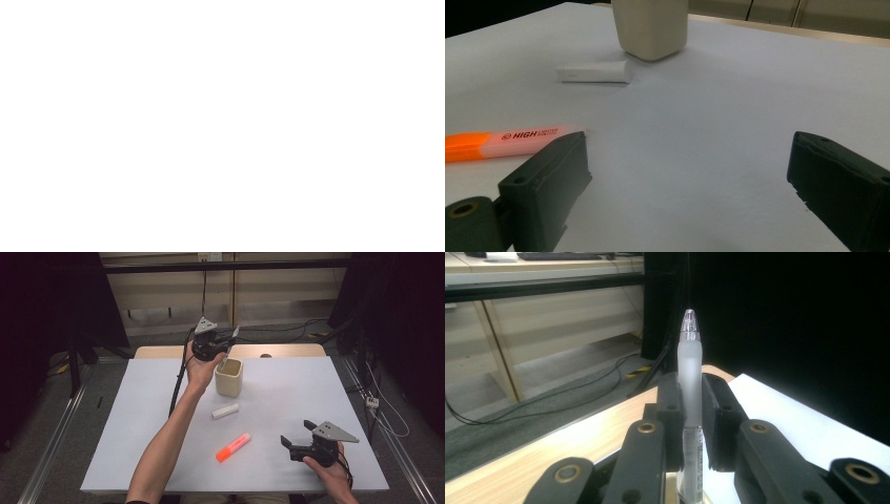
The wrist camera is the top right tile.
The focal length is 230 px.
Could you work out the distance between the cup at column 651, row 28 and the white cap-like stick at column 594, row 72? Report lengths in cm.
about 8.7 cm
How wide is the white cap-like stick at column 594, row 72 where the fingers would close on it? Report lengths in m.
about 0.024 m
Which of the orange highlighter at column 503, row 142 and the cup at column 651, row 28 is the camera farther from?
the cup
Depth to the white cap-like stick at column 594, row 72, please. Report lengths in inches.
about 10.8 in
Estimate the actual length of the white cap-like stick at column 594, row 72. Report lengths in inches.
about 3.6 in
